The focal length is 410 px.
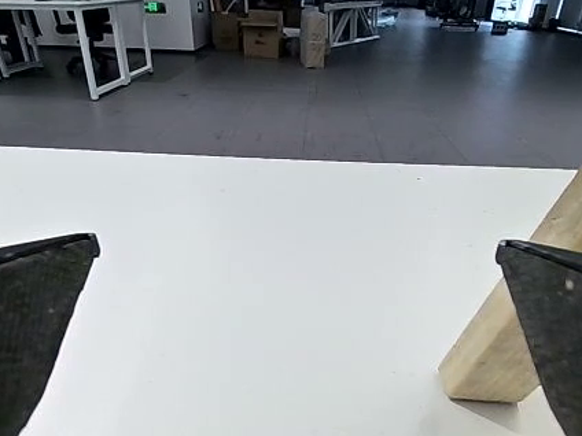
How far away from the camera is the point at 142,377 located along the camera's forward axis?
20.5 centimetres

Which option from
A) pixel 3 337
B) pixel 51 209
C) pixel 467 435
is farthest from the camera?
pixel 51 209

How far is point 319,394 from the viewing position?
0.197 m

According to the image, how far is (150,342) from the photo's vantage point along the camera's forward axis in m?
0.226

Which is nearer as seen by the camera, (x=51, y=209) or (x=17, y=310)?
(x=17, y=310)

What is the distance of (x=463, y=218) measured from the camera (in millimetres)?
351

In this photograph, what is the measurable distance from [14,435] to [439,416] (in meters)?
0.173

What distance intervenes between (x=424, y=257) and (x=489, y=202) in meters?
0.123

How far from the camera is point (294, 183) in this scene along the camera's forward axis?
15.99 inches

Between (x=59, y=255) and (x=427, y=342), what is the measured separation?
19.5 centimetres

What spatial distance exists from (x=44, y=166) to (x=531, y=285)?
0.465 m

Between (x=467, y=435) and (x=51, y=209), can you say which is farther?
(x=51, y=209)

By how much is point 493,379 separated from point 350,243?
0.500 feet

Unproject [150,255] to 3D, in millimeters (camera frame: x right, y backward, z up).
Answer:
(-100, -300, -27)

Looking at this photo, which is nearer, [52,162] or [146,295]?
[146,295]

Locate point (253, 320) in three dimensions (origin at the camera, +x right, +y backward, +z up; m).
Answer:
(-0.022, -0.242, -0.060)

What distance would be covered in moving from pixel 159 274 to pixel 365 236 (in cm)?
15.5

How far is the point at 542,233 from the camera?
0.398 feet

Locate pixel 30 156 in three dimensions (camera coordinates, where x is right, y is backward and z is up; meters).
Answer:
(-0.274, -0.454, 0.064)

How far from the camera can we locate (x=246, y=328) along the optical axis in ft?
0.774

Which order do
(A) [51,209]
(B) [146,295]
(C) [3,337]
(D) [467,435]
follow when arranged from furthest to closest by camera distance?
(A) [51,209]
(B) [146,295]
(D) [467,435]
(C) [3,337]

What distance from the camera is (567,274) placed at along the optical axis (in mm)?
71

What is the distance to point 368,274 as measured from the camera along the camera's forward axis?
0.919 ft
